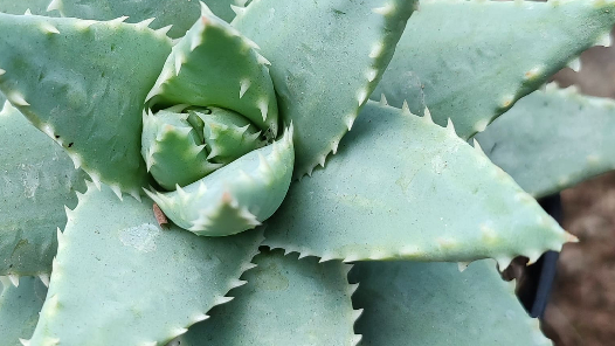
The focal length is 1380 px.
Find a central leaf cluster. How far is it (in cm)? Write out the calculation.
Location: (215, 133)
Opposite edges: (204, 5), (222, 234)
Apparent size = √((222 − 204)² + (234 − 5)²) = 230 px
Physical size ≈ 3.6 cm
Depth = focal length × physical size / apparent size = 1380 × 3.6 / 230 = 21.6 cm
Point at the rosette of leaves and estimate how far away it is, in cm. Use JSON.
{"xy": [211, 150], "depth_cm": 22.1}
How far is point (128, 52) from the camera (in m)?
0.217
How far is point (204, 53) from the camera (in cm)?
21.3
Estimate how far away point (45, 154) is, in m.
0.228
